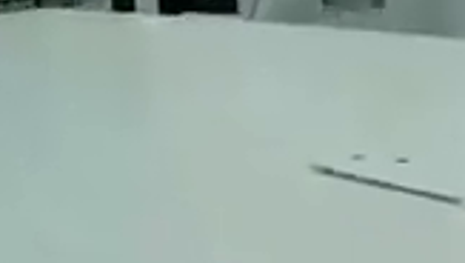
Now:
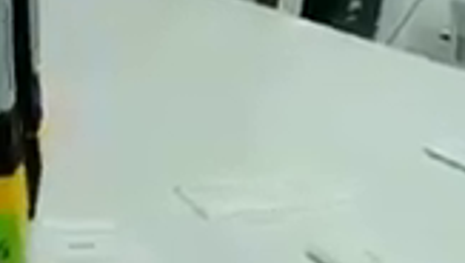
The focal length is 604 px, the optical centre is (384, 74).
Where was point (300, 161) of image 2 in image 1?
[179, 246]
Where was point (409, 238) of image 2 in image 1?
out of view
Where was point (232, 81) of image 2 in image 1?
[87, 140]
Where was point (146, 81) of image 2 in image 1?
out of view
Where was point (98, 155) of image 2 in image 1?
out of view
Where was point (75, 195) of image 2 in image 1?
out of view
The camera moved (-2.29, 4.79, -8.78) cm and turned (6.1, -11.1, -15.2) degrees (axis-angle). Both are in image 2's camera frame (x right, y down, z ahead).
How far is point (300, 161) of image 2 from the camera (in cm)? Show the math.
Match in image 1: (179, 246)
Lens distortion: too large to triangulate
Estimated depth ≈ 43.0 cm
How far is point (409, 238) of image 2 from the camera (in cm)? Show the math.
Match in image 1: out of view, so can't triangulate
Estimated depth ≈ 34.0 cm
